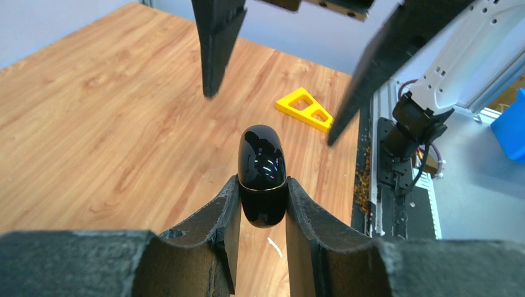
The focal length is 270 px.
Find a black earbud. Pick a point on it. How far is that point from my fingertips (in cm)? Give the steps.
Where the fingertips would meet: at (264, 182), depth ≈ 14.9 cm
Black earbud: at (261, 173), depth ≈ 11.8 cm
Forward = object depth − fingertip depth = 11.8 − 14.9 = -3.1 cm
Right of the fingertips ≈ -0.1 cm
Down from the fingertips ≈ -0.7 cm
Distance = √(forward² + right² + down²) = √((-3.1)² + (-0.1)² + (-0.7)²) = 3.2 cm
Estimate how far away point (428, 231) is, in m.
0.46
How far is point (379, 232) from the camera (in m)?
0.45
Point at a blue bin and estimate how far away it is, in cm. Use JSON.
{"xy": [507, 126], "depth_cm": 66.6}
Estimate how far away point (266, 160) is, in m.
0.12
